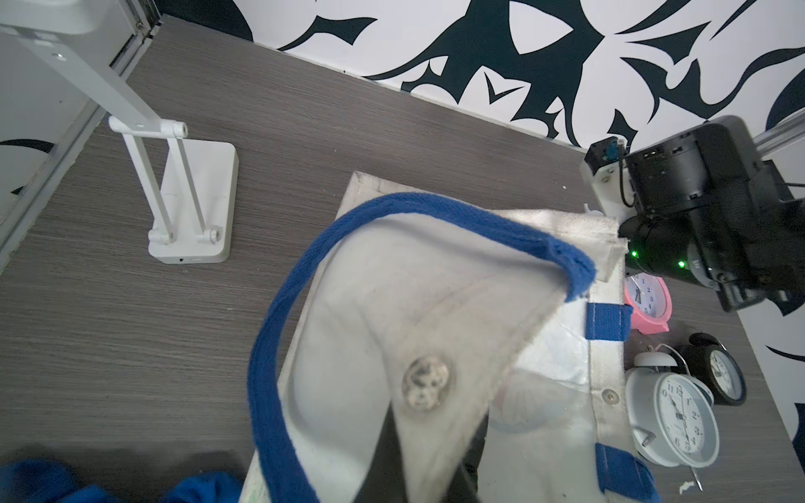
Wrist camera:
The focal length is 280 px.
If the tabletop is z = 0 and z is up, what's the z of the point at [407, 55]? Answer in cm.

4.9 cm.

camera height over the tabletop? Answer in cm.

35.5 cm.

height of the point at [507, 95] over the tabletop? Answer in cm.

4.5 cm.

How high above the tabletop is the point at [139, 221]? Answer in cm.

0.0 cm.

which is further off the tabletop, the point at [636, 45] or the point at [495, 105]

The point at [636, 45].

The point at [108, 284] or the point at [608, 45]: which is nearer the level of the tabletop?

The point at [108, 284].

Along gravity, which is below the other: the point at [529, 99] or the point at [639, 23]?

The point at [529, 99].

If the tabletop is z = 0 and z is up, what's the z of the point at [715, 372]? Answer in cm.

5.6 cm.

